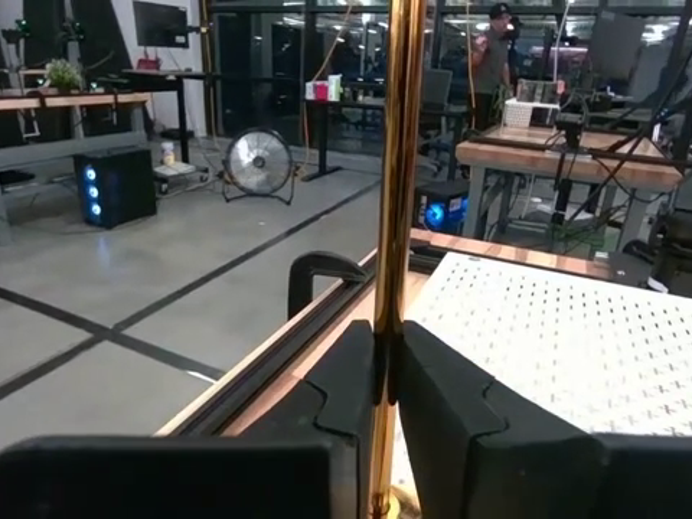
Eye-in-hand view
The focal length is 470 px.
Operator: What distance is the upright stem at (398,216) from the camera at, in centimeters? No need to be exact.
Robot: About 9 cm from the camera.
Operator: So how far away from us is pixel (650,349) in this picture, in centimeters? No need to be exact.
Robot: It's roughly 26 cm from the lens.
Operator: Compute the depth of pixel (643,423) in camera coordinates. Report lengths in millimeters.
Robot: Roughly 203 mm from the viewpoint.
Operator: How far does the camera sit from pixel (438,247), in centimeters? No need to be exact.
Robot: About 75 cm from the camera.
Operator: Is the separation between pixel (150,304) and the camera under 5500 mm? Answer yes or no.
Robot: Yes
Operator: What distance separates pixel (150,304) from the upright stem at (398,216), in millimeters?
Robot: Best guess: 2446 mm.
